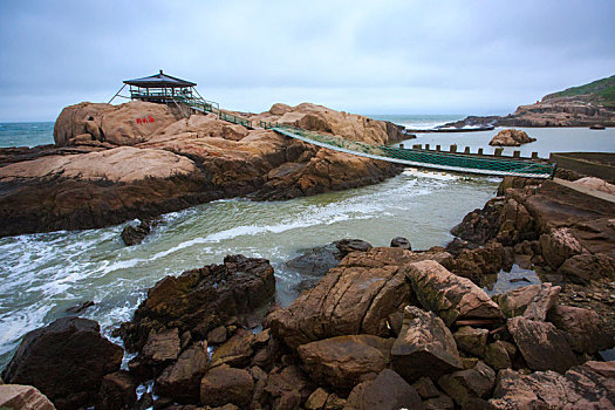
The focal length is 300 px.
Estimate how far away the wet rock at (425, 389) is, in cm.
398.6
